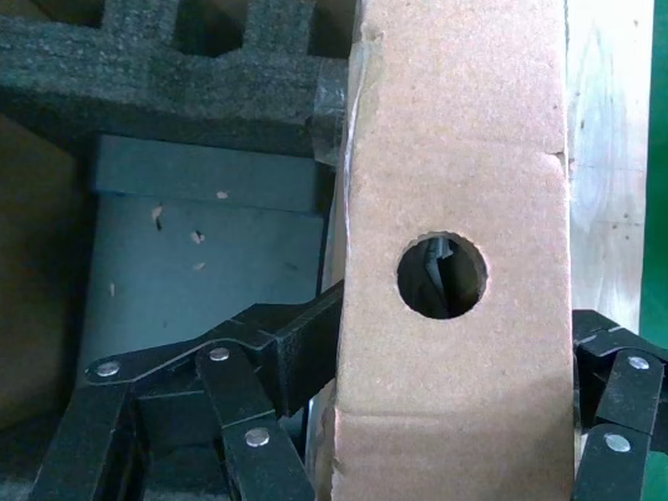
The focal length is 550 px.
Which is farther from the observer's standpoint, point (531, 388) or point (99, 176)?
point (99, 176)

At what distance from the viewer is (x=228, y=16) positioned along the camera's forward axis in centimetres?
37.5

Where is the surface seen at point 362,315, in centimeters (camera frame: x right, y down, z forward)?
(0.6, 1.4, 11.5)

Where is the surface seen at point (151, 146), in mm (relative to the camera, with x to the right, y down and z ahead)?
(-128, -74, 403)

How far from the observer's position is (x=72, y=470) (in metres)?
0.084

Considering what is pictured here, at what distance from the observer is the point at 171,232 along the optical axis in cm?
42.2

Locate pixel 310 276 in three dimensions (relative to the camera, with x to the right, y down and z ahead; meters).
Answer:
(-0.016, 0.020, 0.420)

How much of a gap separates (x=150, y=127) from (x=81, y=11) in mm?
105

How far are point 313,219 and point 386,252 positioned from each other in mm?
305

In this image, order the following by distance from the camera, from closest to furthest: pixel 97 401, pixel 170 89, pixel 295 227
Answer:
pixel 97 401, pixel 170 89, pixel 295 227

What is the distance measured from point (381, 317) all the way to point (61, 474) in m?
0.062

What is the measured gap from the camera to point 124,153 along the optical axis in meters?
0.403

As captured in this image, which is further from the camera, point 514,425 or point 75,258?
point 75,258

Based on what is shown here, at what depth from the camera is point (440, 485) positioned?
109 millimetres

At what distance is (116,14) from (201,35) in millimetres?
52

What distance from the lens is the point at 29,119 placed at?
1.253ft

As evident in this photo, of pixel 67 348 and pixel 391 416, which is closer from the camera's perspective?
pixel 391 416

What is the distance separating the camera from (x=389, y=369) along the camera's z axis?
0.370ft

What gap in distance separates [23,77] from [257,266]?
186mm

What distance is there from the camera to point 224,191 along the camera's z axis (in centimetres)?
40.3

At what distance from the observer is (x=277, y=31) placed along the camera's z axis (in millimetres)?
333

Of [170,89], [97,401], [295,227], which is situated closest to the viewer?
[97,401]
